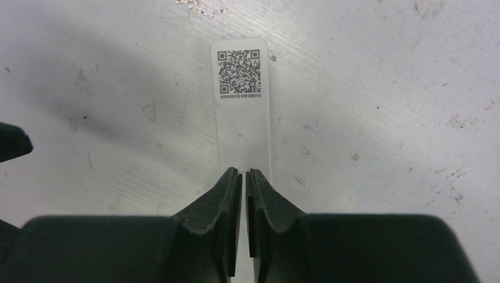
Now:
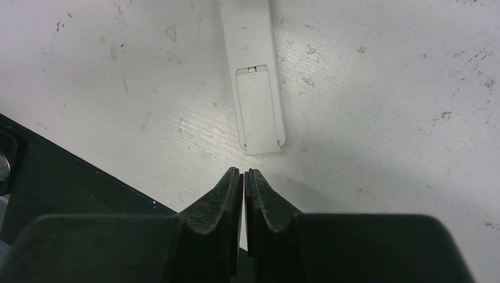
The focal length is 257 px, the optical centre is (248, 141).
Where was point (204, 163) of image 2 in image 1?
hidden
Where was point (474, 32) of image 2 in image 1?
[454, 153]
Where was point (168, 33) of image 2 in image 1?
[146, 111]
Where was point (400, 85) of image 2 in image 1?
[385, 192]
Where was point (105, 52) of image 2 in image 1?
[62, 122]
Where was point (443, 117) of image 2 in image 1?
hidden
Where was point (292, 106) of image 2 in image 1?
hidden
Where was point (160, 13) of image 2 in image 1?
[135, 87]
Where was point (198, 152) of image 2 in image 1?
hidden
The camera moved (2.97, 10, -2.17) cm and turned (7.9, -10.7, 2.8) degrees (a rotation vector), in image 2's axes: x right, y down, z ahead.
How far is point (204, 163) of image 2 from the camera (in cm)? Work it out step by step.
In image 1: hidden, so can't triangulate
Depth by eye ≈ 22.8 cm
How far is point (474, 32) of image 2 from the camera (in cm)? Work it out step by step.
In image 1: (454, 153)
Lens distortion: small
Without the rotation = (454, 153) rotated by (-7.9, 10.7, -2.8) degrees = (554, 181)
Disparity in y = 181 − 32 = 149 px
Pixels from centre = 181 − 141 = 40 px
Depth = (focal length × move down − pixels from centre × move ahead) ÷ disparity = (257 × 10 − 40 × (-2.17)) ÷ 149 = (2570 − (-86.8)) ÷ 149 = 2656.8 ÷ 149 = 17.8 cm
